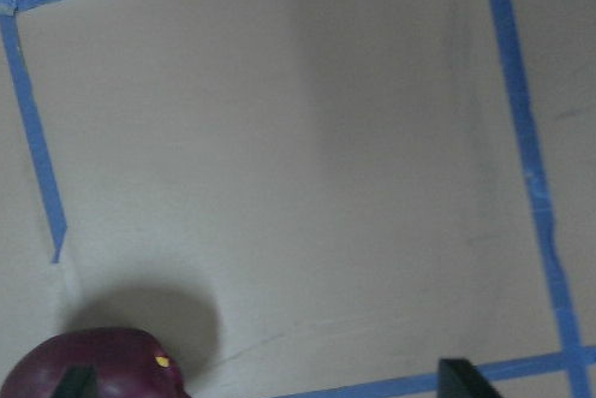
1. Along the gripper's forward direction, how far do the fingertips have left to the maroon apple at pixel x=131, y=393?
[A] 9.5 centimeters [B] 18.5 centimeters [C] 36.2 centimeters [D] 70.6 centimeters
A
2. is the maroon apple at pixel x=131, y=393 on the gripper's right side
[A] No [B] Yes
A
